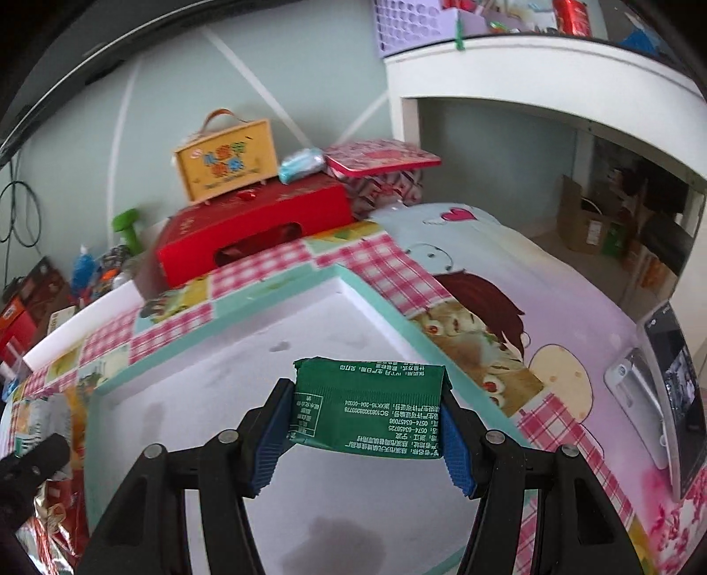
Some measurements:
Report the depth value at the surface at [369, 378]. [millimetres] Reply in plain English.

The surface at [369, 378] sits about 111 mm away.

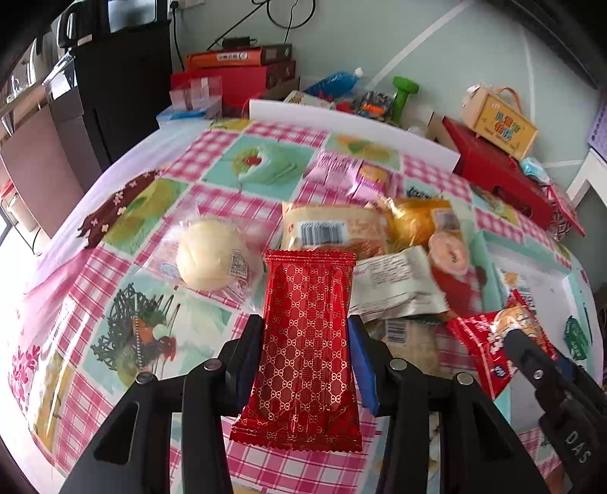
Report the depth value at the surface at [233, 173]. [millimetres] Reply in plain English.

The surface at [233, 173] sits about 268 mm away.

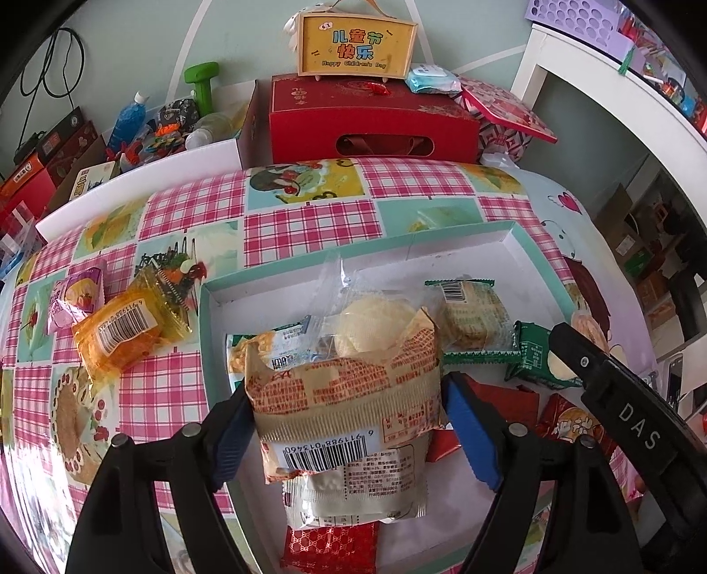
Report the depth value at the surface at [400, 331]. [millimetres] Reply in plain English.

The surface at [400, 331] sits about 154 mm away.

